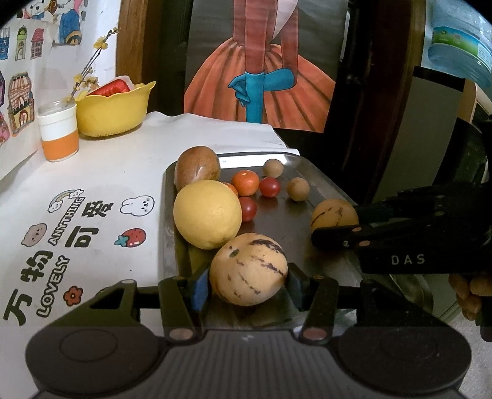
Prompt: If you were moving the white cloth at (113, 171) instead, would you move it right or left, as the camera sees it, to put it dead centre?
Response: right

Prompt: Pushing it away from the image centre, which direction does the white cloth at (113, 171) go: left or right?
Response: left

